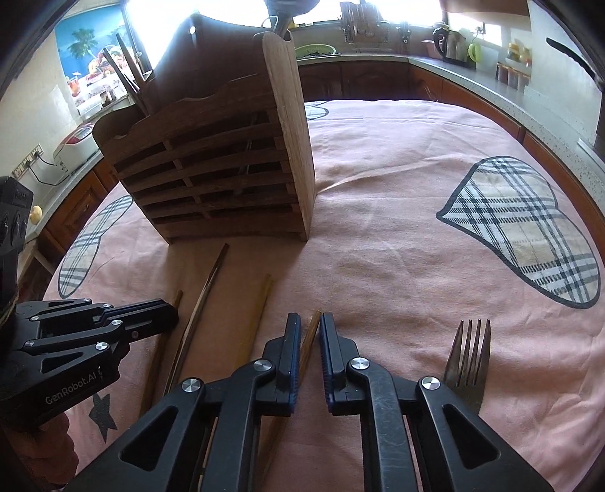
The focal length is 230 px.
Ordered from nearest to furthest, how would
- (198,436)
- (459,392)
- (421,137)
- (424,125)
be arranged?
(198,436)
(459,392)
(421,137)
(424,125)

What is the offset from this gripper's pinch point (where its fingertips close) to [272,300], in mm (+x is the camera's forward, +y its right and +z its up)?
(13, -22, 11)

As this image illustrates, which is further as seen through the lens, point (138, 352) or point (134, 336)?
point (138, 352)

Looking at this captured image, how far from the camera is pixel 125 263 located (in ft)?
0.628

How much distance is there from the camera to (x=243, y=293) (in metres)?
0.149

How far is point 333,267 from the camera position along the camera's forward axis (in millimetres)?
150

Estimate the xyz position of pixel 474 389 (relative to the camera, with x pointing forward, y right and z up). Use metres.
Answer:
(0.085, 0.088, -0.069)

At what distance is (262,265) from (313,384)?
87mm

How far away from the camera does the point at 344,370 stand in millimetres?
77

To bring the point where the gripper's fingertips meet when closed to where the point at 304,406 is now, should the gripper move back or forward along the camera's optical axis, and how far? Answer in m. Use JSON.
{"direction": "back", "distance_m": 0.029}

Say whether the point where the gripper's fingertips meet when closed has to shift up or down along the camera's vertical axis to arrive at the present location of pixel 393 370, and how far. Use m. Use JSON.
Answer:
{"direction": "down", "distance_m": 0.020}

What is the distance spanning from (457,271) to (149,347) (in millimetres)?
220

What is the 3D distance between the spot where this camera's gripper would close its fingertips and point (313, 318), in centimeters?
0.4

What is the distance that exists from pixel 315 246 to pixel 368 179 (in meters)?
0.088

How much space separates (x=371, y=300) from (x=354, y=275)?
0.065ft

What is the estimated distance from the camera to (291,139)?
0.120m

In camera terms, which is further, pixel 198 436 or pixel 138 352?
pixel 138 352

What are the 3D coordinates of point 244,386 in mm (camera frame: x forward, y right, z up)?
(65, -20, -41)

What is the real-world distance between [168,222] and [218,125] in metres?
0.109

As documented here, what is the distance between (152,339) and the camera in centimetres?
13.6

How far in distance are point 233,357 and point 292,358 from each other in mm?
56

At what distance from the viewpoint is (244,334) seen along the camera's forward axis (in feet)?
0.430

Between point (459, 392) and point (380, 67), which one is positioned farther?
point (380, 67)

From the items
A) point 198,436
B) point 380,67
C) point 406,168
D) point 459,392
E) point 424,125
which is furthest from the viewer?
point 380,67

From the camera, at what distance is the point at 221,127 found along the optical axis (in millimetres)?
105

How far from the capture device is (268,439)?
90 mm

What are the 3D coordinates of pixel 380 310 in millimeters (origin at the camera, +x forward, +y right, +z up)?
(126, 42, -29)
